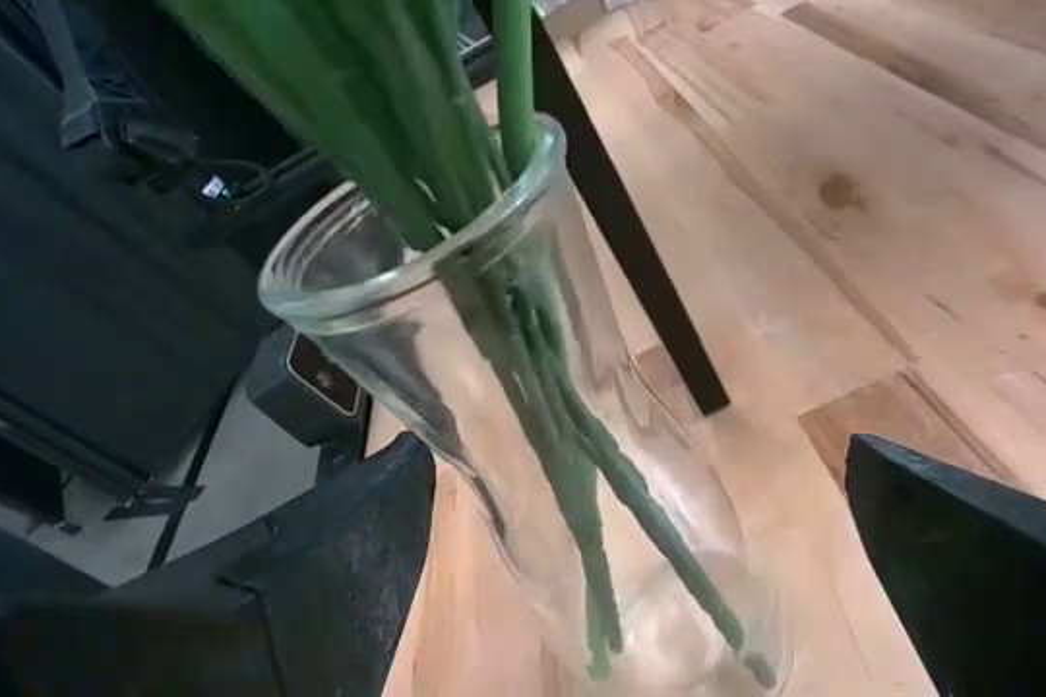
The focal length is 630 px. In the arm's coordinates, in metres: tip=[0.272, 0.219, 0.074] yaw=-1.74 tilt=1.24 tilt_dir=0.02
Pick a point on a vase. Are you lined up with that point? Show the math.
Vase: pixel (467, 326)
Going straight down, the gripper lands at: (798, 644)
Error right in the image ≈ -0.011 m
Error up in the image ≈ 0.001 m
Image right, in the arm's axes = (cos(yaw), sin(yaw)) = (cos(-1.74), sin(-1.74)) = (-0.168, -0.986)
Image up, in the arm's axes = (-sin(yaw), cos(yaw)) = (0.986, -0.168)
Move = error right × image right + error up × image up = -0.011 × (-0.168, -0.986) + 0.001 × (0.986, -0.168) = (0.003, 0.011) m
Goal = tip + move = (0.272, 0.219) + (0.003, 0.011) = (0.275, 0.230) m
Length of the move = √(0.003² + 0.011²) = 0.011 m
Lined up (within 0.02 m)? 0.011 < 0.02, so yes
